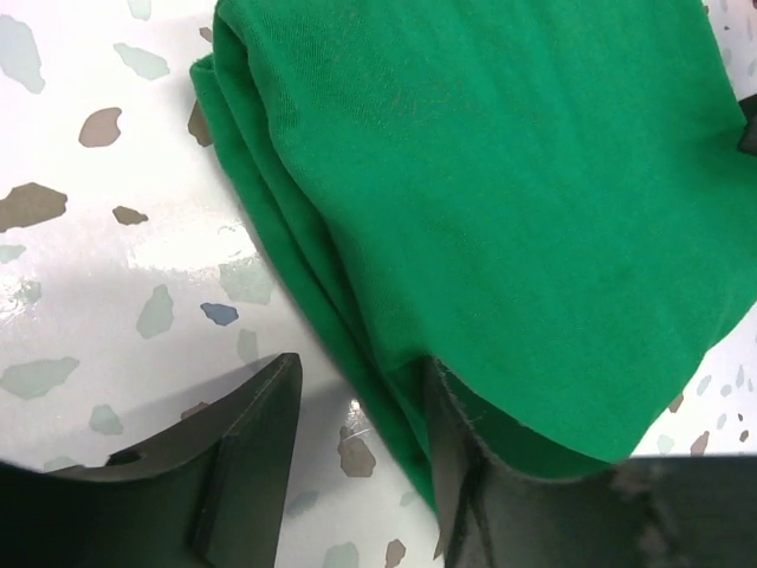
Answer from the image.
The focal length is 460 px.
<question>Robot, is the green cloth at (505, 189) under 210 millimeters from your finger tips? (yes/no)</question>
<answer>Yes</answer>
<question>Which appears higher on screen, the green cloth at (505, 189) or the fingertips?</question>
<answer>The green cloth at (505, 189)</answer>
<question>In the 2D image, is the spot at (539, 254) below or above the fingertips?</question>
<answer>Above</answer>
